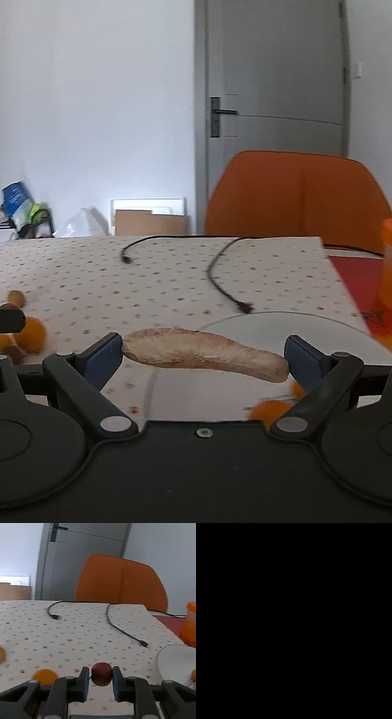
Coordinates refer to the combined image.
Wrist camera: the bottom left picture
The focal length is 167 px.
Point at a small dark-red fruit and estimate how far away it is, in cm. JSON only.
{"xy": [101, 674], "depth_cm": 13.6}
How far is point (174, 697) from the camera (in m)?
0.07
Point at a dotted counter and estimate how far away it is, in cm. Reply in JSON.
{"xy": [58, 634], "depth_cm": 33.8}
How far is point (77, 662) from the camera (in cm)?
27.6
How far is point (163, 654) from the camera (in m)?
0.29
